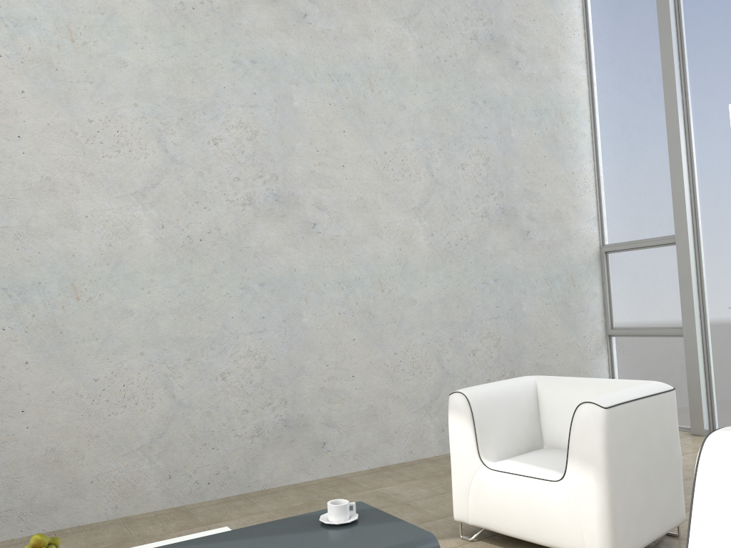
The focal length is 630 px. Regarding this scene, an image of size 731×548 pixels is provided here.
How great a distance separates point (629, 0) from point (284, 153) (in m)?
3.60

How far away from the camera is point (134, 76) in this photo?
12.6 ft

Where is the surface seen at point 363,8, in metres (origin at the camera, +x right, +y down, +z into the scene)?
(-0.02, -1.99, 4.75)

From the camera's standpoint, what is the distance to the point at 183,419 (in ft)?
12.6

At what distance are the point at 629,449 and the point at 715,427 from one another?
306 centimetres

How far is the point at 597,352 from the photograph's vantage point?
18.9ft

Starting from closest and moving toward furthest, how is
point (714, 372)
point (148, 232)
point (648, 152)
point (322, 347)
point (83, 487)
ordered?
point (83, 487), point (148, 232), point (322, 347), point (714, 372), point (648, 152)

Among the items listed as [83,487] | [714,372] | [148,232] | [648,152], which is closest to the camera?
[83,487]

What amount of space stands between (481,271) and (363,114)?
1572 millimetres

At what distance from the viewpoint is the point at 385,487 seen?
3.96 m

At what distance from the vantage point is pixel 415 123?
491 centimetres

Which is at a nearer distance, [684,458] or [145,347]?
[145,347]

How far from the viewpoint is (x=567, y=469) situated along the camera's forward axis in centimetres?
256

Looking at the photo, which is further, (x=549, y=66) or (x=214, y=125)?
(x=549, y=66)

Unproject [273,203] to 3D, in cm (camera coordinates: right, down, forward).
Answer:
(-62, -48, 425)

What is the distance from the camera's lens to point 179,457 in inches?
149

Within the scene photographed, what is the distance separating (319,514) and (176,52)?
303cm

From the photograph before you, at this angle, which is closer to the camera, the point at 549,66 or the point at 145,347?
the point at 145,347

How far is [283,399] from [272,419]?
0.47 ft

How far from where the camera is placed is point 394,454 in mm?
4576

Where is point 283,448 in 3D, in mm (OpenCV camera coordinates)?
(-535, 1142, 4140)

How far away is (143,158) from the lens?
3828 millimetres

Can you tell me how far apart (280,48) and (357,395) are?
2.47m
